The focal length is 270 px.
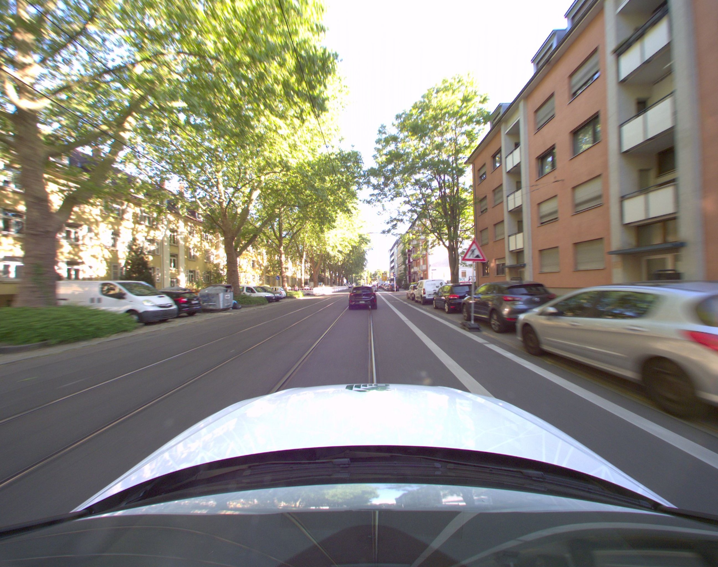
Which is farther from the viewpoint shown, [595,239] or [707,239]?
[595,239]

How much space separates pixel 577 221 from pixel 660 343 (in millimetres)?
13284

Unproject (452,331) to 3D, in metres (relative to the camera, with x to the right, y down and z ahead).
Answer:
(2.79, 1.55, 8.47)

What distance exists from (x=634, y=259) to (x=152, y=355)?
1681 cm

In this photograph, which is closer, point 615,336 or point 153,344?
point 615,336

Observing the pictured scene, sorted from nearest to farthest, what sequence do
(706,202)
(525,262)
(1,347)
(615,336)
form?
1. (615,336)
2. (1,347)
3. (706,202)
4. (525,262)

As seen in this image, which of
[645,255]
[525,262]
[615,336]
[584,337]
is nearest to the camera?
[615,336]

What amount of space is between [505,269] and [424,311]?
35.9ft

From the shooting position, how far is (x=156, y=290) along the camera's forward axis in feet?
42.2

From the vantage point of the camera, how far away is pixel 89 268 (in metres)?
21.7

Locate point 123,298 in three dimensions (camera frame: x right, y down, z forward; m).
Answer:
(-9.94, 0.67, 11.09)

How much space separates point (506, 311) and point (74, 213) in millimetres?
15444

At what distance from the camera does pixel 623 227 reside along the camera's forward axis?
11.1 meters

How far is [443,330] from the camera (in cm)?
876

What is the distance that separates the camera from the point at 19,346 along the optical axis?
6.96 meters

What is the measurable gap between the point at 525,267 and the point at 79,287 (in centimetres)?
2340

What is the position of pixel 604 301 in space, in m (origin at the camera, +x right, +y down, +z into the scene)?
(3.68, 0.30, 4.11)

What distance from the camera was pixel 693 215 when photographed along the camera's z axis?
339 inches

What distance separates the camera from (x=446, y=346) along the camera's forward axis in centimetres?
651

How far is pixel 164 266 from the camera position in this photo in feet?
97.3

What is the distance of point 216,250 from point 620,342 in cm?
4444

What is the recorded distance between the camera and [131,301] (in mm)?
11107
